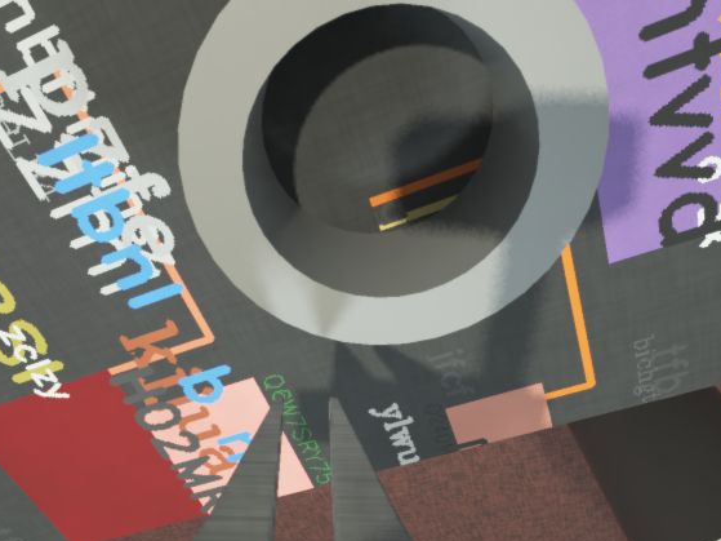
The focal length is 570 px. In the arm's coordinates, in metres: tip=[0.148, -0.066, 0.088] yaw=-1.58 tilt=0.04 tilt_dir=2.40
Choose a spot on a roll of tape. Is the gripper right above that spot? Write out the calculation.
Roll of tape: pixel (428, 256)
Spot straight below the gripper: (313, 281)
Gap right in the image ≈ 0.037 m
Gap up in the image ≈ 0.025 m
Image right, in the arm's axes = (cos(yaw), sin(yaw)) = (cos(-1.58), sin(-1.58)) = (-0.009, -1.000)
Image up, in the arm's axes = (-sin(yaw), cos(yaw)) = (1.000, -0.009)
Move = gap right × image right + gap up × image up = 0.037 × (-0.009, -1.000) + 0.025 × (1.000, -0.009) = (0.025, -0.037) m
New position = tip + move = (0.148, -0.066) + (0.025, -0.037) = (0.173, -0.103) m
Length of the move = √(0.025² + (-0.037)²) = 0.045 m
Lined up (within 0.02 m)? 0.045 ≥ 0.02, so no
